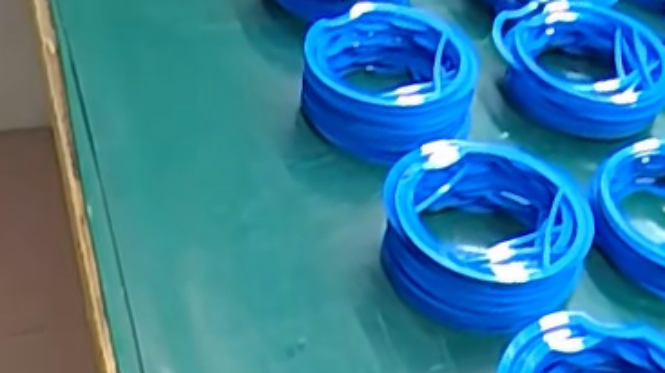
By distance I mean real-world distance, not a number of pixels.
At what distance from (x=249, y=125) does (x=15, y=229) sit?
920mm

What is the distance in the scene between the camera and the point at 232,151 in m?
0.560

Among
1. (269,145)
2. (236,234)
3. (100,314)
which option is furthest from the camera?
(269,145)

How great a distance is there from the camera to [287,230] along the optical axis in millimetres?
517

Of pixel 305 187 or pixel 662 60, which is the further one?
pixel 662 60

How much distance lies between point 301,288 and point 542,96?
210 millimetres

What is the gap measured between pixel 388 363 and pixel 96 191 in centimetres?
18.2

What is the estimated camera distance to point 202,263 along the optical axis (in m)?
0.497

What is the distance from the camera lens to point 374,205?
0.540 meters

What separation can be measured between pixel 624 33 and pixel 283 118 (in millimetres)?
219

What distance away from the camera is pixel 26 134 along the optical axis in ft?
5.245

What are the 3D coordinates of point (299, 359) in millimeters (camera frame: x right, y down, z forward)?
(-15, 80, 463)

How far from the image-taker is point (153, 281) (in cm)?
48.8

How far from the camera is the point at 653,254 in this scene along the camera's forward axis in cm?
51.0

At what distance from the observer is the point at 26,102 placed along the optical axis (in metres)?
1.570

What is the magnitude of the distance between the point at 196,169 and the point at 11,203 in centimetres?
98.0

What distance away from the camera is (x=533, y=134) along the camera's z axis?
607 mm

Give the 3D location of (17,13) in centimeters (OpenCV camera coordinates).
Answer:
(-45.3, -24.9, 146.5)

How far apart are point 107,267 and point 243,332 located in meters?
0.080

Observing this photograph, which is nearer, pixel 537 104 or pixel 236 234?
pixel 236 234

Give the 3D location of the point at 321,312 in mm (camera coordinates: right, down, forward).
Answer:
(-5, 60, 481)

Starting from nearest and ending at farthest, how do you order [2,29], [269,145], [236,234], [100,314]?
[100,314]
[236,234]
[269,145]
[2,29]

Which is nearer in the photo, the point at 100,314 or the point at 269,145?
the point at 100,314
